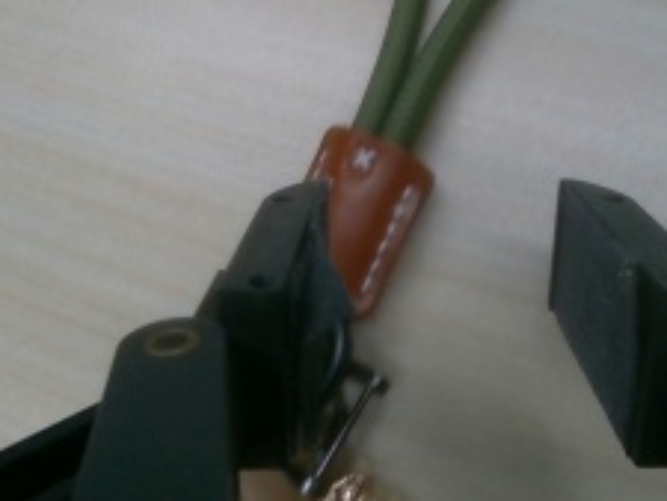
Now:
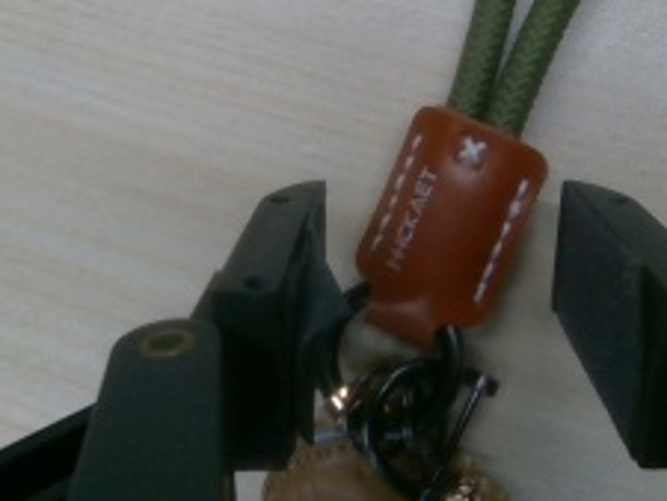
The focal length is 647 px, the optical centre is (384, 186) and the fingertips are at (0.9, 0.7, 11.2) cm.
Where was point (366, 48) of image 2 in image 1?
[293, 87]
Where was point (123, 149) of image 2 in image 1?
[89, 168]
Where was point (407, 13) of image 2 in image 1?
[328, 60]
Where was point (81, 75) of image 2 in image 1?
[64, 108]
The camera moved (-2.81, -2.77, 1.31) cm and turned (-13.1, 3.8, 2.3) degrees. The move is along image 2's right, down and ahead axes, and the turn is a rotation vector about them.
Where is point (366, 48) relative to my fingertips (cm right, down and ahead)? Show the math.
Match in image 1: (293, 87)
Lens distortion: small
Without the rotation = (293, 87) rotated by (13.1, -3.8, -2.3) degrees = (234, -70)
Shift in x = 234 - 366 = -132 px
Pixels from centre = 234 - 384 = -150 px
Depth = (focal length × move right - pixels from centre × move ahead) / shift = (647 × (-2.81) - (-150) × 1.31) / (-132) = (-1818.07 - (-196.5)) / (-132) = -1621.57 / (-132) = 12.3 cm
Right of the camera = (x - centre x) × depth / focal length = (366 - 384) × 12.3 / 647 = -0.3 cm
Down from the camera = (y - centre y) × depth / focal length = (48 - 186) × 12.3 / 647 = -2.6 cm
From the fingertips = (right, down, depth) - fingertips = (-0.3, -2.6, 12.3) - (0.9, 0.7, 11.2) = (-1.2, -3.3, 1.1) cm
Between the fingers? no
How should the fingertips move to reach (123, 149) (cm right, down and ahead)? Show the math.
Match in image 1: (89, 168)
Lens distortion: small
Without the rotation = (89, 168) rotated by (13.1, -3.8, -2.3) degrees = (21, 27)
Shift in y = 27 - 149 = -122 px
Pixels from centre = 27 - 186 = -159 px
Depth = (focal length × move down - pixels from centre × move ahead) / shift = (647 × (-2.77) - (-159) × 1.31) / (-122) = (-1792.19 - (-208.29)) / (-122) = -1583.9 / (-122) = 13.0 cm
Right of the camera = (x - centre x) × depth / focal length = (123 - 384) × 13.0 / 647 = -5.2 cm
Down from the camera = (y - centre y) × depth / focal length = (149 - 186) × 13.0 / 647 = -0.7 cm
From the fingertips = (right, down, depth) - fingertips = (-5.2, -0.7, 13.0) - (0.9, 0.7, 11.2) = (-6.1, -1.4, 1.8) cm
Between the fingers? no
